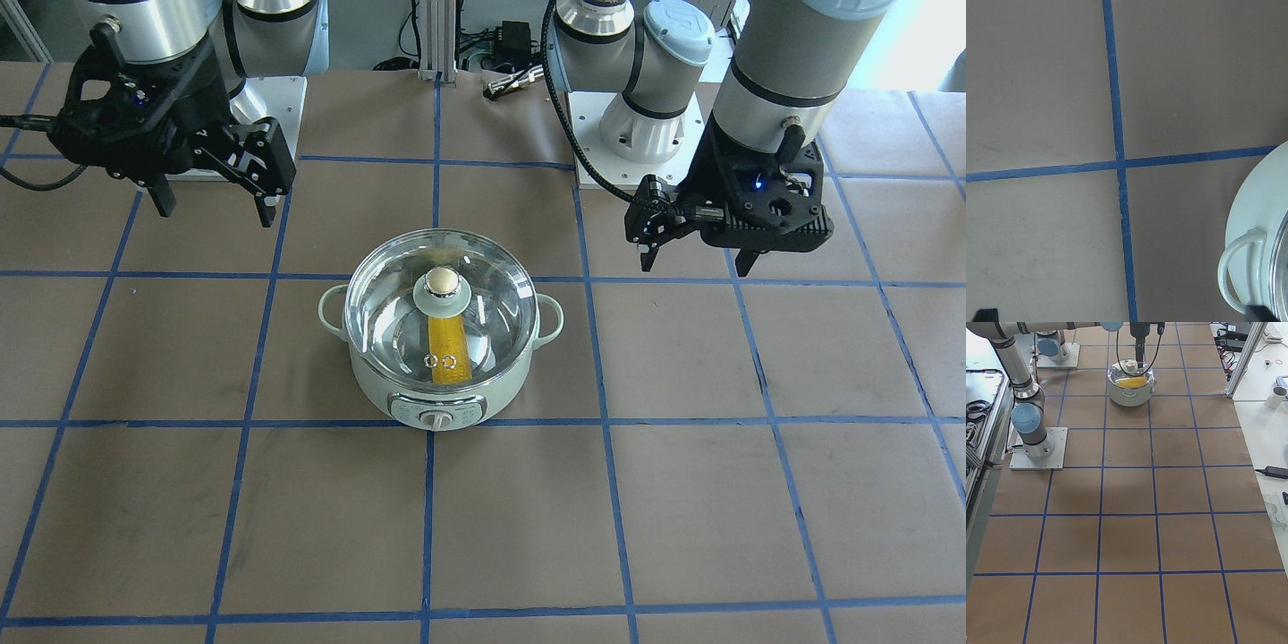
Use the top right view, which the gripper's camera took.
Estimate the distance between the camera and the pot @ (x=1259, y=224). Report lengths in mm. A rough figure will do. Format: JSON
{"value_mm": 366}
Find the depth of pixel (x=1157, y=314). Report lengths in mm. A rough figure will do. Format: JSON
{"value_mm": 472}
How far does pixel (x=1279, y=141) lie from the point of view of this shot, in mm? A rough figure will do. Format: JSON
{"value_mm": 465}
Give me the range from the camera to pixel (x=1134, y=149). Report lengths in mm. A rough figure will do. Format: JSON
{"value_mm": 456}
